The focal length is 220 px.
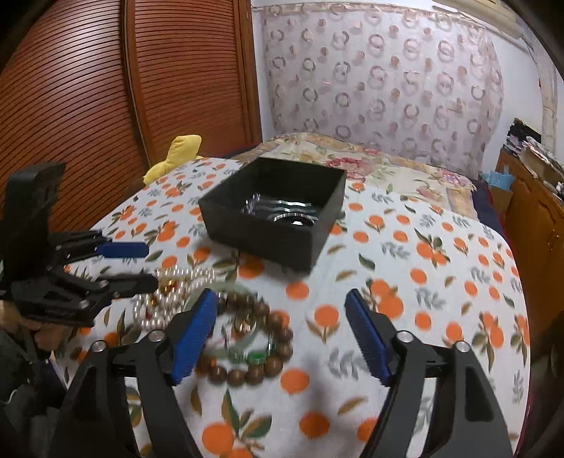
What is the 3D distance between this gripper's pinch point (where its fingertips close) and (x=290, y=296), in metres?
0.06

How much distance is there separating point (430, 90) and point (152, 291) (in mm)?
2160

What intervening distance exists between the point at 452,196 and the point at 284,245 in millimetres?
1072

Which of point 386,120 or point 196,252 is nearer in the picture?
point 196,252

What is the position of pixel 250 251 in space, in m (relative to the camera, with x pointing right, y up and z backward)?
(-0.032, -0.015, -0.229)

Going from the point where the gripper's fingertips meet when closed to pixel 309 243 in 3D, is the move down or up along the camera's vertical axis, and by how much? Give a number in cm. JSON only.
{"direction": "up", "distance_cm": 3.1}

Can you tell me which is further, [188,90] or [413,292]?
[188,90]

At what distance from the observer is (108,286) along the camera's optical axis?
0.398 feet

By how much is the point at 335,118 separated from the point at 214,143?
131.6cm

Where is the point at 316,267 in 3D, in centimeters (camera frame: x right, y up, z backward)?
(3.6, -3.0, -21.4)

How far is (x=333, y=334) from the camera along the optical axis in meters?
0.16

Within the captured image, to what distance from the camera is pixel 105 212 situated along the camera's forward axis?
2.163ft

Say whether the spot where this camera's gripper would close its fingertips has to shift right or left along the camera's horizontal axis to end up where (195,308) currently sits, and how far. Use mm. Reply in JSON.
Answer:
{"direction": "left", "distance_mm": 43}

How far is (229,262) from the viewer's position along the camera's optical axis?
0.740 feet

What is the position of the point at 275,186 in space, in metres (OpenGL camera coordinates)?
(-0.008, 0.073, -0.306)

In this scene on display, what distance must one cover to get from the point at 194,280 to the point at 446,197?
1114 mm

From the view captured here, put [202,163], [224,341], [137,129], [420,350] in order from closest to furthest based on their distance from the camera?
[420,350] → [224,341] → [202,163] → [137,129]

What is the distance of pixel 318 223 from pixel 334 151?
47.46 inches

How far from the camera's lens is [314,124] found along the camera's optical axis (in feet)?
6.41

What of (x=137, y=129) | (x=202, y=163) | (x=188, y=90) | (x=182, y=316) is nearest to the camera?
(x=182, y=316)

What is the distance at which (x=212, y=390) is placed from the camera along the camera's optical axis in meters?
0.13

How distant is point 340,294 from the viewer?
0.19m

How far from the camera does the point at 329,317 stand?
17.1 cm

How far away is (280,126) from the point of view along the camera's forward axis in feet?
6.98

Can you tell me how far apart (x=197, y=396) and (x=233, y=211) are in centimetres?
16.4

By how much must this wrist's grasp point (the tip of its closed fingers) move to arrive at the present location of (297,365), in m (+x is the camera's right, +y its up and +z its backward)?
(0.012, -0.059, -0.013)

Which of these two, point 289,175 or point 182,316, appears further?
point 289,175
